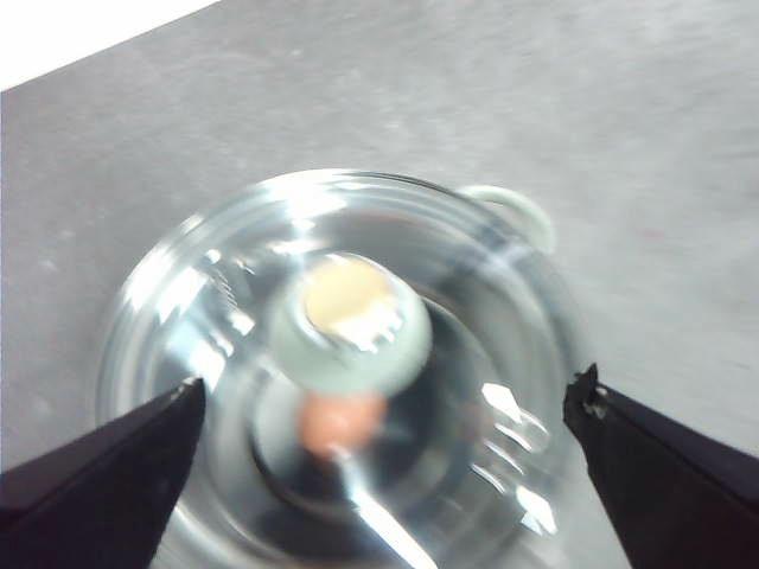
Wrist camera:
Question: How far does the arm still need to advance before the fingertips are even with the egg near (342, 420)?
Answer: 6.5 inches

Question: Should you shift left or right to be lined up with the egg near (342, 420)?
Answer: left

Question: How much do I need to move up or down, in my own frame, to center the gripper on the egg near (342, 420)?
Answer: down 4.8 inches

